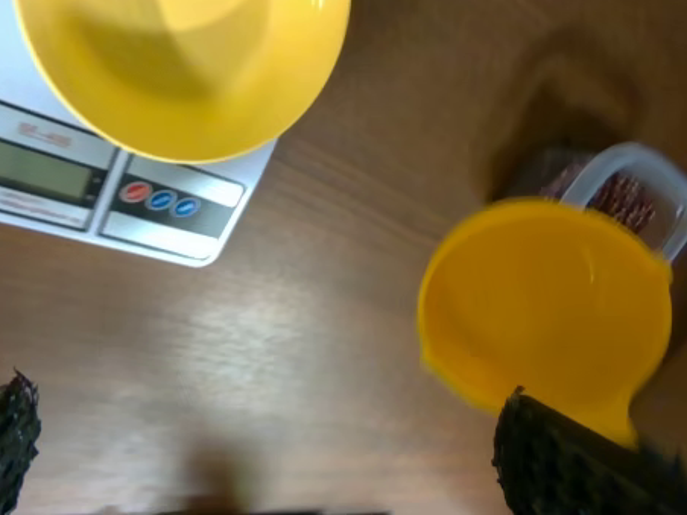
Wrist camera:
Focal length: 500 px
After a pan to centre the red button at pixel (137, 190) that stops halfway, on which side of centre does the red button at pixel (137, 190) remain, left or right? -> left
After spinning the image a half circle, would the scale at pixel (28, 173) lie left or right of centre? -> right
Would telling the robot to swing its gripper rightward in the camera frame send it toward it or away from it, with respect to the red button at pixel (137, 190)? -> away from it
